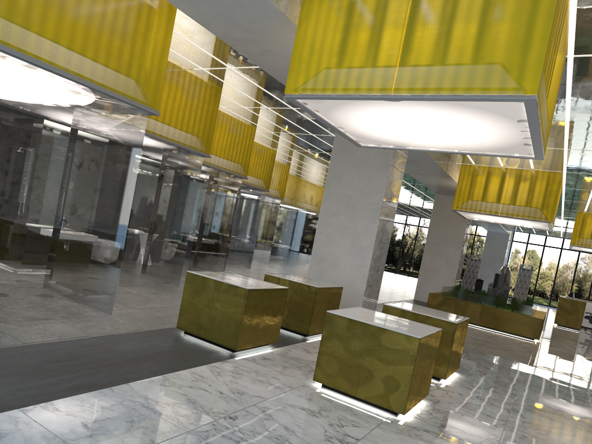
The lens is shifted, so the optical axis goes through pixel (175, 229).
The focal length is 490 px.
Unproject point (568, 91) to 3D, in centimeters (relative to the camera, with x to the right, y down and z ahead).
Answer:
(776, -274, 975)

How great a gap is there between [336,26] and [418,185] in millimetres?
22329

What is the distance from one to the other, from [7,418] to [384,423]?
15.2ft

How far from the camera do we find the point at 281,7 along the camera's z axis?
7292 mm

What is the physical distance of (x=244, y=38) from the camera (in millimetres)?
8632

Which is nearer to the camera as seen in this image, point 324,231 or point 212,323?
point 212,323

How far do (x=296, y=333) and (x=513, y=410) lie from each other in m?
4.01

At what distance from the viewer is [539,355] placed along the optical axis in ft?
46.9

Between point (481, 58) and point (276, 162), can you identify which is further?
point (276, 162)

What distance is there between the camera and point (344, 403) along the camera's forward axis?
6.83 meters

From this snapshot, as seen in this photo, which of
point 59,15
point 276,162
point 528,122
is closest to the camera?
point 528,122

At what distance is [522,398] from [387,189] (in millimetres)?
5678

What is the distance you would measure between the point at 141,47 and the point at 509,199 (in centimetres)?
1559

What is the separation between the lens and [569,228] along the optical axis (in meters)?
33.1

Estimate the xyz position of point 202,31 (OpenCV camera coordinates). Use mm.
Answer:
(549, -4077, 10160)

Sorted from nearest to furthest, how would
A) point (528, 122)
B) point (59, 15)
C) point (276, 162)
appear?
point (528, 122) → point (59, 15) → point (276, 162)

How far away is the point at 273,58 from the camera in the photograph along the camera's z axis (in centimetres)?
935

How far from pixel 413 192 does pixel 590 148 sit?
1713 cm

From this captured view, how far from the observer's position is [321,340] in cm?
725

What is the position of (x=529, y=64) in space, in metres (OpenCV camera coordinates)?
(3.93, -1.83, 5.47)

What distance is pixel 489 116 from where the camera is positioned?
640 centimetres

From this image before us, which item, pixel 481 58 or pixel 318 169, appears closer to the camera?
pixel 481 58

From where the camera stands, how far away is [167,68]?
40.5 feet
